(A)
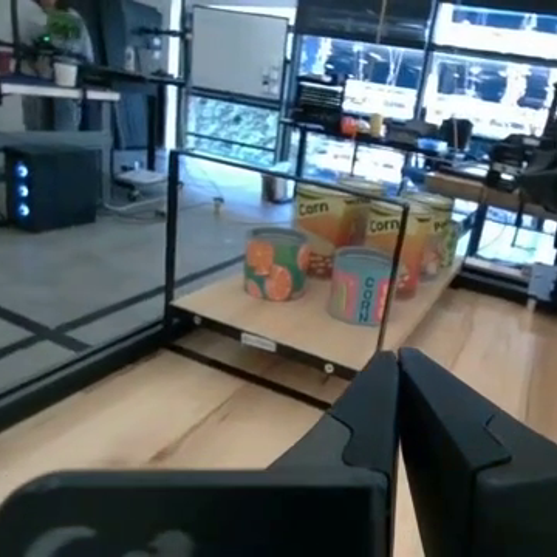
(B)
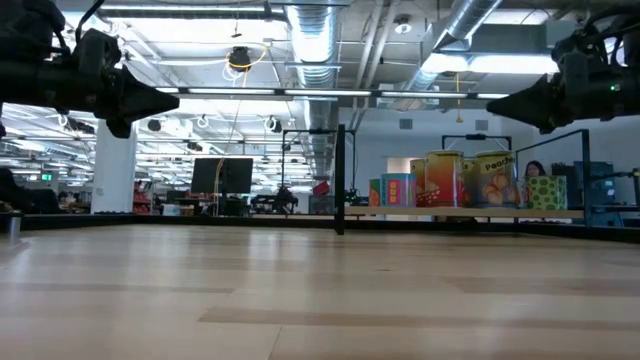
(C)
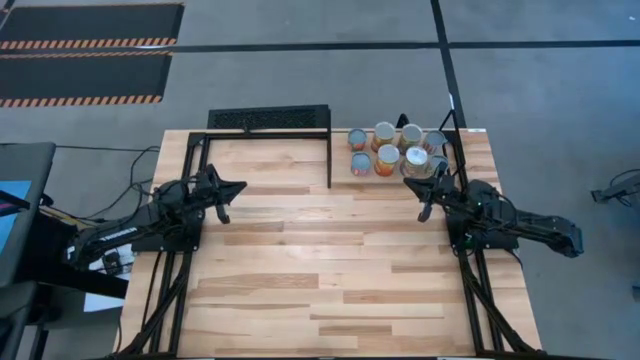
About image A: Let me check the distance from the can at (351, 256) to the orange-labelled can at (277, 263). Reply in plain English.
Roughly 2.8 in.
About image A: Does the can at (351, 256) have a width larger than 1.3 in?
Yes.
